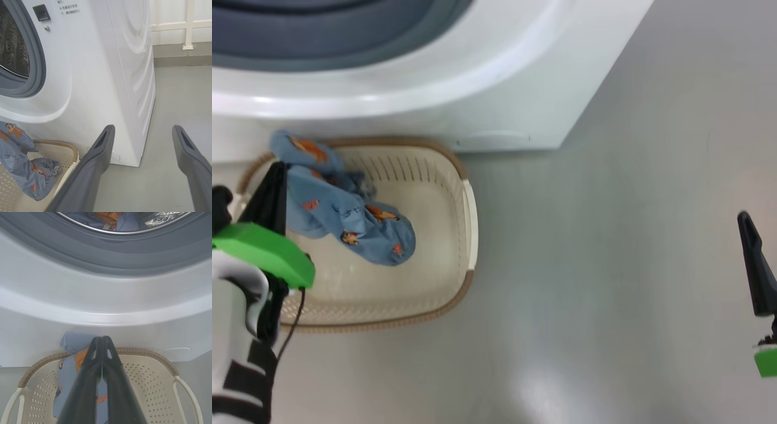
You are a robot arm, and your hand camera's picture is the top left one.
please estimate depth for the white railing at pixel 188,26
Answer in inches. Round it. Somewhere near 30 inches.
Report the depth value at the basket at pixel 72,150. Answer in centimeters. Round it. That's 44 centimeters.
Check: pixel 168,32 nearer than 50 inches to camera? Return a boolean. True
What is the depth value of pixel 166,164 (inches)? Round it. 16 inches or so.
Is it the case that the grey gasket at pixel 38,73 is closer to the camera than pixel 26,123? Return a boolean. True
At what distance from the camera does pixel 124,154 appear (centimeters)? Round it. Close to 40 centimeters.
